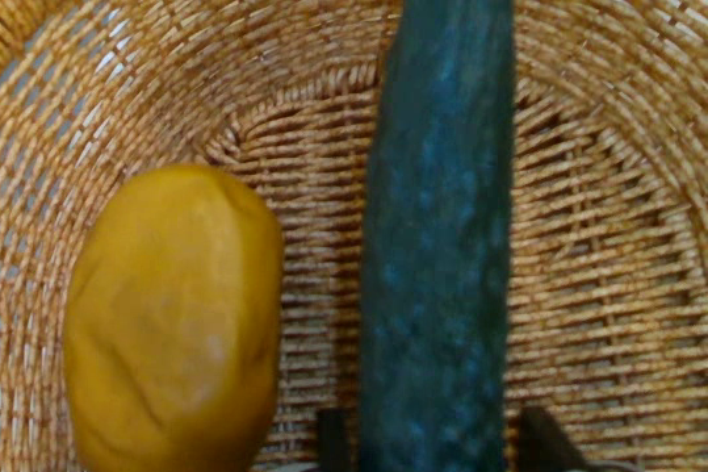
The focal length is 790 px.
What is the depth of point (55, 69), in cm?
23.2
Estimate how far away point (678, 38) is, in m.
0.210
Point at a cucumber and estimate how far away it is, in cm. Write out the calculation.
Position in the image: (439, 260)
Opposite edges: (361, 283), (507, 286)
Span in the image = sqrt((507 - 361)^2 + (286 - 283)^2) = 146 px
Real span ≈ 3.1 cm
Depth = focal length * real span / span in the image = 790 * 3.1 / 146 = 16.8 cm
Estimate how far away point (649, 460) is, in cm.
20.4
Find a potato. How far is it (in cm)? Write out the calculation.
Position in the image: (171, 331)
Opposite edges: (64, 338), (279, 348)
Span in the image = sqrt((279 - 64)^2 + (348 - 338)^2) = 215 px
Real span ≈ 5.2 cm
Depth = focal length * real span / span in the image = 790 * 5.2 / 215 = 19.1 cm
